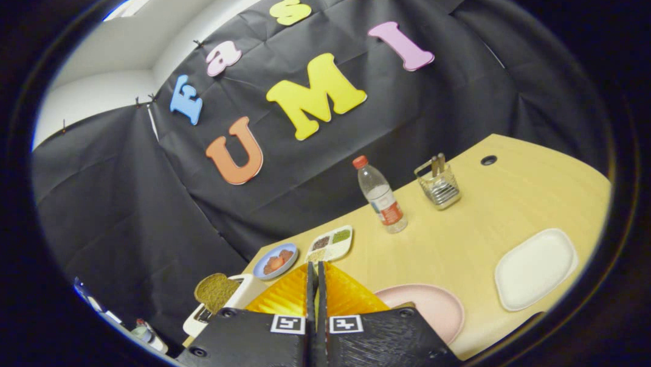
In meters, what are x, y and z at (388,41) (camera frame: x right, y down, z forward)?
(0.280, -0.707, 0.594)

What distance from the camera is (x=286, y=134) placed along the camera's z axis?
0.822 meters

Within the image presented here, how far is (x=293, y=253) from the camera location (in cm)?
63.5

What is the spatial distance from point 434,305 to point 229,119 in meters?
1.066

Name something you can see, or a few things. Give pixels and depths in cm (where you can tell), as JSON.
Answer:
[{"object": "pink plate", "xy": [430, 309]}, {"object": "wooden table", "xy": [476, 240], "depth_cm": 27.7}, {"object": "bread slice", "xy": [215, 291], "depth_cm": 24.5}]

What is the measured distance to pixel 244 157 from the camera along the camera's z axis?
876 mm

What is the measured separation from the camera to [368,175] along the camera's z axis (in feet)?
1.440

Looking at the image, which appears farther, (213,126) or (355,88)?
(213,126)

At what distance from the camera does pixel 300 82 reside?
0.738m

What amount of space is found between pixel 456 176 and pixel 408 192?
0.187m

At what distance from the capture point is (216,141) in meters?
0.866

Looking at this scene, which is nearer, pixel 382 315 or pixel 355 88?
pixel 382 315

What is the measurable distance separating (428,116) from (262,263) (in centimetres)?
96.3

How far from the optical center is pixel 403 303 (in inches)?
9.53

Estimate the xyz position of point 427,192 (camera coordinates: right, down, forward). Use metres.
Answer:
(0.268, 0.028, 0.470)

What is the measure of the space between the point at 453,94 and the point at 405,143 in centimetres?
36.6

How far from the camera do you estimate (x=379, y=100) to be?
711mm

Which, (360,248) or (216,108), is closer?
(360,248)
